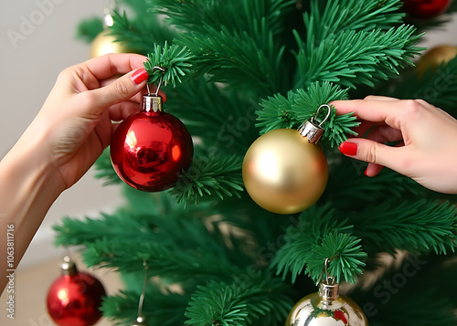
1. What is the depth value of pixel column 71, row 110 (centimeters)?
58.2 centimeters
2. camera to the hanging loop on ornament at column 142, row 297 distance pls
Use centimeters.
64.9 centimeters
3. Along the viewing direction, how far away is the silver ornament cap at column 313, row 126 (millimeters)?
518 millimeters
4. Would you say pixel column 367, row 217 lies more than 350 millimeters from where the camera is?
yes
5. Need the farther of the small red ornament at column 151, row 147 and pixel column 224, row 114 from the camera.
pixel column 224, row 114
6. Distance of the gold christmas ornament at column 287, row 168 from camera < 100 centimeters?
yes
